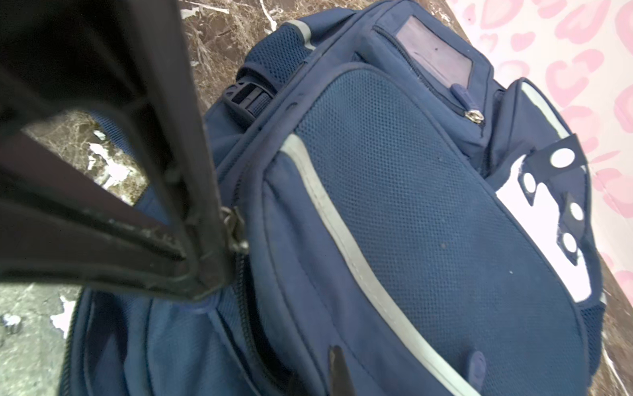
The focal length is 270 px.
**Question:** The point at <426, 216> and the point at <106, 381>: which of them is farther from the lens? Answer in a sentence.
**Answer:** Of the pair the point at <426, 216> and the point at <106, 381>, the one farther out is the point at <426, 216>.

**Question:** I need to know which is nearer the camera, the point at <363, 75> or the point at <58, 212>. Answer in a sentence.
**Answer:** In the comparison between the point at <363, 75> and the point at <58, 212>, the closer to the camera is the point at <58, 212>.

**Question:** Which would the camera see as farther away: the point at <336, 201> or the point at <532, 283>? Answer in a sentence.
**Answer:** In terms of distance to the camera, between the point at <336, 201> and the point at <532, 283> the larger belongs to the point at <532, 283>.

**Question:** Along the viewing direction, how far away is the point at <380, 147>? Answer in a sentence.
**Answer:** The distance from the camera to the point at <380, 147> is 146mm.

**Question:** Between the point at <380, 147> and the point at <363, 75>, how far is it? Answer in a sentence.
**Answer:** Going straight from the point at <363, 75> to the point at <380, 147> covers 40mm.

